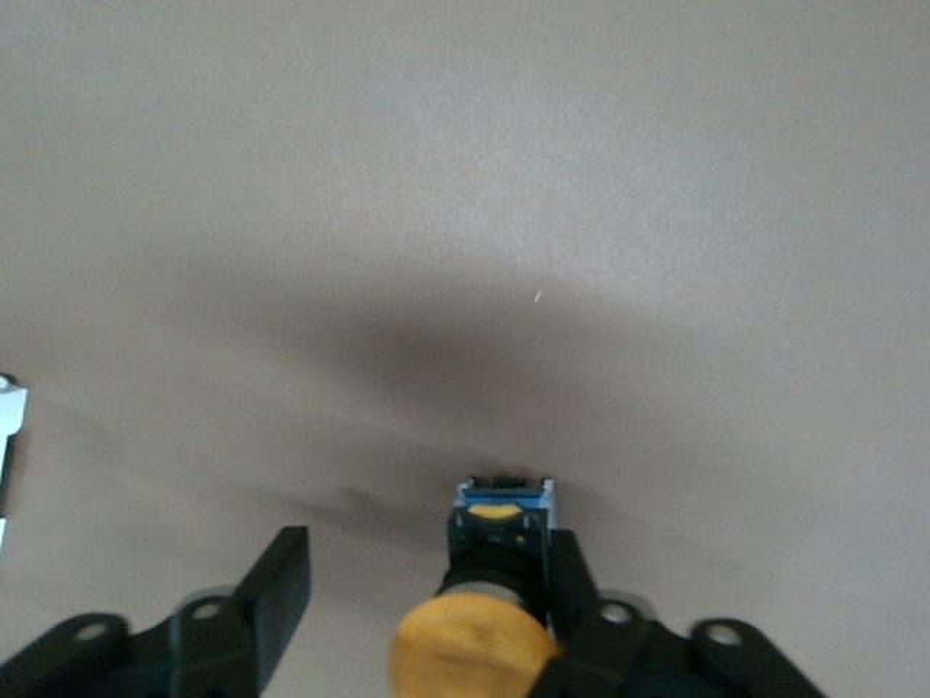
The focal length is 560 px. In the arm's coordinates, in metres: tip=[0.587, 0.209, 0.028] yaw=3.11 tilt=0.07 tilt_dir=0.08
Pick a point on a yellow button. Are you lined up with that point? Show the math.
Yellow button: at (490, 601)
Spot straight below the gripper: (431, 556)
Error right in the picture ≈ 0.018 m
Error up in the picture ≈ 0.004 m
Picture right, in the arm's axes = (cos(yaw), sin(yaw)) = (cos(3.11), sin(3.11)) = (-1.000, 0.032)
Picture up, in the arm's axes = (-sin(yaw), cos(yaw)) = (-0.032, -1.000)
Move = error right × picture right + error up × picture up = 0.018 × (-1.000, 0.032) + 0.004 × (-0.032, -1.000) = (-0.018, -0.003) m
Goal = tip + move = (0.587, 0.209) + (-0.018, -0.003) = (0.569, 0.206) m
Length of the move = √((-0.018)² + (-0.003)²) = 0.018 m
Lined up (within 0.02 m)? 0.018 < 0.02, so yes
